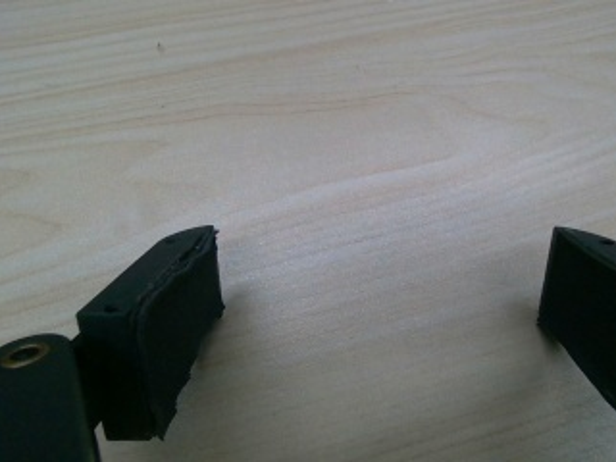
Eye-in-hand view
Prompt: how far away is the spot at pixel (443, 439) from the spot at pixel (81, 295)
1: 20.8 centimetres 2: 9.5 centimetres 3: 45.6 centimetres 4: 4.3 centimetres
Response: 2

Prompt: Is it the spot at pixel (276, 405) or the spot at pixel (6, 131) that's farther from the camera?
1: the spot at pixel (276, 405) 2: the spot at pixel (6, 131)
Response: 2

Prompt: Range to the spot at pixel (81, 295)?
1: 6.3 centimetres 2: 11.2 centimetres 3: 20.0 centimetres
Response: 2

